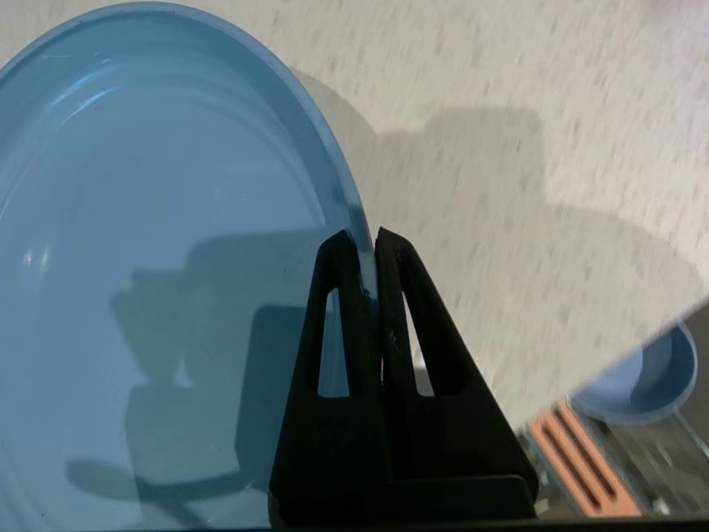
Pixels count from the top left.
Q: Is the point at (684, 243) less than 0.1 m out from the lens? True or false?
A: false
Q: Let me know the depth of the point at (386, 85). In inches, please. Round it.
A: around 9 in
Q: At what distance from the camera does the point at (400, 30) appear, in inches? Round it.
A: around 9 in
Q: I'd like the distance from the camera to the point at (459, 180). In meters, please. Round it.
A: around 0.21 m
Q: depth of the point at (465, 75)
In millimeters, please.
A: around 216 mm
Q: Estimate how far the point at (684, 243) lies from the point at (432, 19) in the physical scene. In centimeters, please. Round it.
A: around 14 cm
